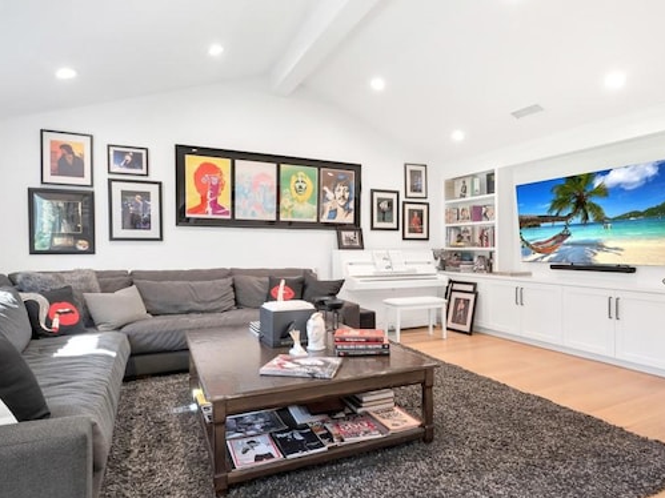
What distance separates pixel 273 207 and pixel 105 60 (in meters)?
2.08

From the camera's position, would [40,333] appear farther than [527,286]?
No

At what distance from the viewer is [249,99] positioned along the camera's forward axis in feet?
15.5

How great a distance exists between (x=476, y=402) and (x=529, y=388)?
2.01 ft

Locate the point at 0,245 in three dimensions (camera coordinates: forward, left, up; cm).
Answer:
(375, 284, 3)

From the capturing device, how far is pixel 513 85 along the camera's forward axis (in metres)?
3.77

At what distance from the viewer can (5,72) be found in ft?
9.48

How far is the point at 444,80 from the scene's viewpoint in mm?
4047

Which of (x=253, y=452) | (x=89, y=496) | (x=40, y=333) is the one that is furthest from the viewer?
(x=40, y=333)

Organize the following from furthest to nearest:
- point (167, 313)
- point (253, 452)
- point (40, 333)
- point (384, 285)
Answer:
point (384, 285) > point (167, 313) > point (40, 333) > point (253, 452)

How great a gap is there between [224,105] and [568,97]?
3.37 meters

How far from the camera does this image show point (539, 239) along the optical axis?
178 inches

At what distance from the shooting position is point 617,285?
3731mm

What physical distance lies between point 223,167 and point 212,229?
67 cm

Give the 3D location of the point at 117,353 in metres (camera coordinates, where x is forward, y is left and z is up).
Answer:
(2.66, 1.32, -0.65)

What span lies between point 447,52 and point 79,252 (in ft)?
12.3

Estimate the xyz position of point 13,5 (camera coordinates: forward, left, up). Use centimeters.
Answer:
(221, 160, 122)

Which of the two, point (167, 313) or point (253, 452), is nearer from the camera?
point (253, 452)

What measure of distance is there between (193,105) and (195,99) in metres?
0.07

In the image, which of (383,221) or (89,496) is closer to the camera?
(89,496)

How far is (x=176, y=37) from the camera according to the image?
10.5ft

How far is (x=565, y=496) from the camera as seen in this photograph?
66.7 inches

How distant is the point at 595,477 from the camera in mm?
1825
